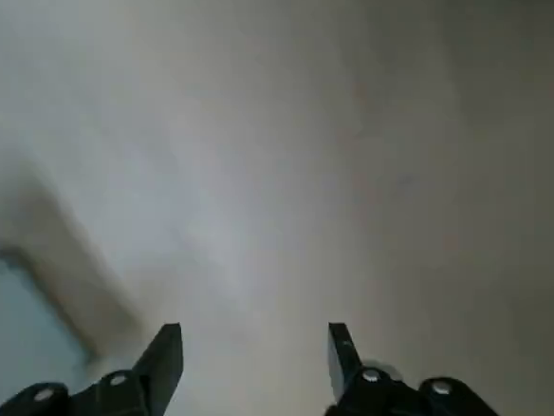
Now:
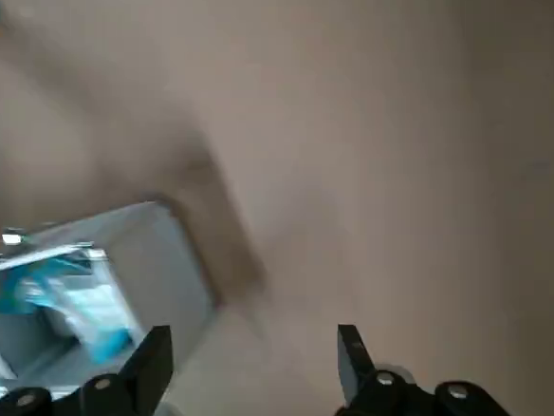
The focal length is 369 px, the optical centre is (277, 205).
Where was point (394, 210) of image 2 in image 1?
[265, 244]
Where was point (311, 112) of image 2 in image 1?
[156, 141]
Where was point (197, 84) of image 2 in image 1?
[18, 112]
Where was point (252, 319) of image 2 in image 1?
hidden
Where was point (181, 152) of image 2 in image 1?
[17, 193]
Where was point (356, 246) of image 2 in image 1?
[232, 285]
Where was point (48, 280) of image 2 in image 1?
out of view
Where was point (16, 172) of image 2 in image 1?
out of view
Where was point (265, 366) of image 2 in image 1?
hidden
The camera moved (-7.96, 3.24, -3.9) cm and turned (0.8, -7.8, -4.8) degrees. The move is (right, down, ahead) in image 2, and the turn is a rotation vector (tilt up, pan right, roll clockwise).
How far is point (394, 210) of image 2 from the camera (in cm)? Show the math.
In image 1: (265, 244)
Lens distortion: small
Without the rotation = (265, 244) rotated by (-0.8, 7.8, 4.8) degrees = (312, 250)
Parallax in x = 312 − 394 = -82 px
Pixels from centre = 312 − 277 = 35 px
Depth = (focal length × move right − pixels from centre × move ahead) ÷ parallax = (369 × (-7.96) − 35 × (-3.9)) ÷ (-82) = (-2937.24 − (-136.5)) ÷ (-82) = -2800.74 ÷ (-82) = 34.2 cm
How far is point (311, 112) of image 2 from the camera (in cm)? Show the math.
In image 1: (156, 141)
Lens distortion: small
Without the rotation = (156, 141) rotated by (-0.8, 7.8, 4.8) degrees = (215, 141)
Parallax in x = 215 − 311 = -96 px
Pixels from centre = 215 − 277 = -62 px
Depth = (focal length × move right − pixels from centre × move ahead) ÷ parallax = (369 × (-7.96) − (-62) × (-3.9)) ÷ (-96) = (-2937.24 − 241.8) ÷ (-96) = -3179.04 ÷ (-96) = 33.1 cm
